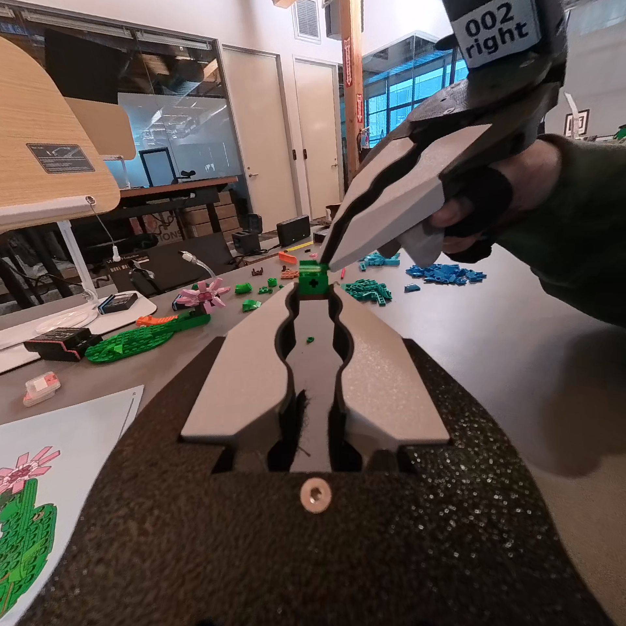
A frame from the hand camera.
Looking through the camera, the green block at [313, 284] is about 143 mm away.
The distance between the lens and point [75, 250] is 417 mm.
Out of point [554, 332] and point [113, 84], the one further from the camera is point [113, 84].
